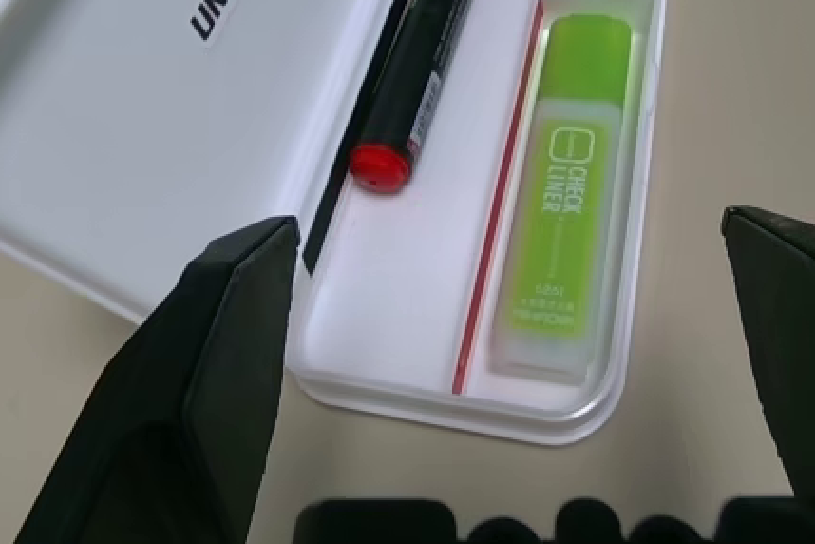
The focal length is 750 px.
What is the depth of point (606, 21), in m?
0.23
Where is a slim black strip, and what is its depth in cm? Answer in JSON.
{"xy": [361, 101], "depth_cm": 22.7}
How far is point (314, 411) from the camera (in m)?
0.19
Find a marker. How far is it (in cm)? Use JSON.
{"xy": [424, 44], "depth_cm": 23.2}
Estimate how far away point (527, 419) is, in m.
0.17
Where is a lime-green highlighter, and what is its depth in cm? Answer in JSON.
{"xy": [565, 198], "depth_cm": 19.8}
